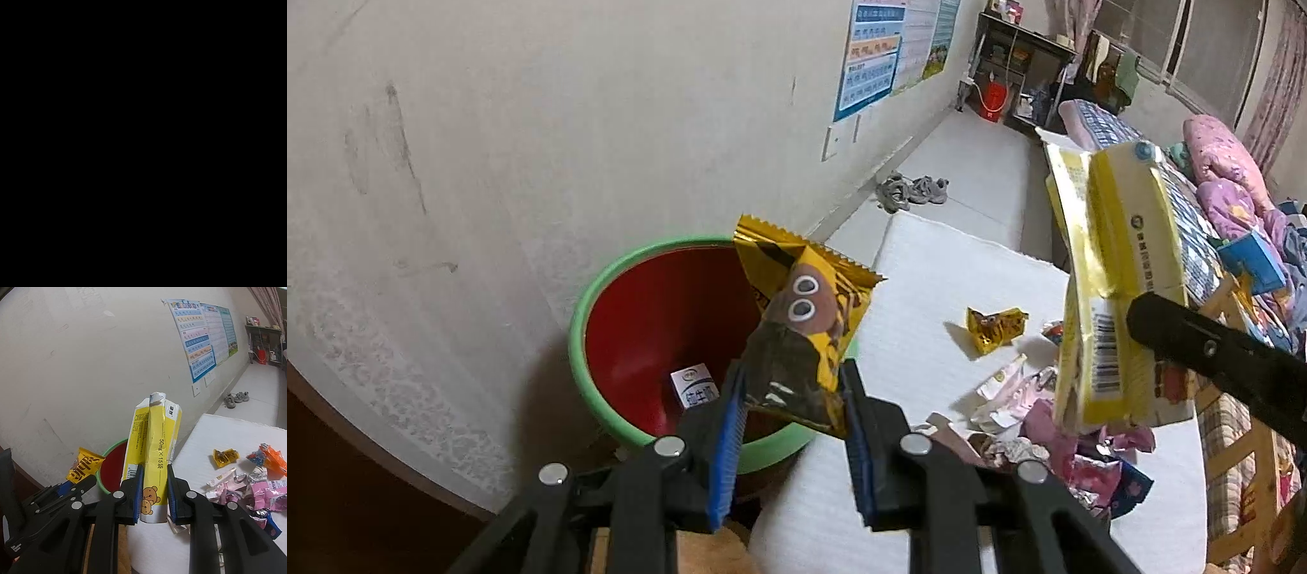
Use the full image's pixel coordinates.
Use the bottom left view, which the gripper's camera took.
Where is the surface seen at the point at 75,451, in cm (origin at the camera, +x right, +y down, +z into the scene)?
(-28.3, 8.4, 50.3)

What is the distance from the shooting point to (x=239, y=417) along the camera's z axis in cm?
94.1

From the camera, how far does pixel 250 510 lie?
16.5 centimetres

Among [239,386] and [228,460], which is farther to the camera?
[239,386]

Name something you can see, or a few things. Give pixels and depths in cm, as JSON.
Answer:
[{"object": "small gold wrapper", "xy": [226, 457], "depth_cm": 29.2}, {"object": "tall yellow box", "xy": [153, 450], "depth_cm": 10.7}]

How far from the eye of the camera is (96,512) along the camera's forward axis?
0.06 metres

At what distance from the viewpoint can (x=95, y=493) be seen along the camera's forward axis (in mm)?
618

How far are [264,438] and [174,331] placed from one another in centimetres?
68.8

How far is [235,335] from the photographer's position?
42.11 inches

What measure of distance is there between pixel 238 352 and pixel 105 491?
6.472ft

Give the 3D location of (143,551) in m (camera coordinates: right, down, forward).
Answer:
(-0.007, 0.273, 0.216)

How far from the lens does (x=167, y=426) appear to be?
0.12 m

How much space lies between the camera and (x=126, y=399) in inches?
22.76

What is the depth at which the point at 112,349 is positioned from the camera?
0.46m

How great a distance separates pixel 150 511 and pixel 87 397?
0.48 m

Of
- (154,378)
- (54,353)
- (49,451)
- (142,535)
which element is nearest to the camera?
(142,535)

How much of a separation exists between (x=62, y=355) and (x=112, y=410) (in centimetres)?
31.0

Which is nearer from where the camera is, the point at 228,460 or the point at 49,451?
the point at 228,460
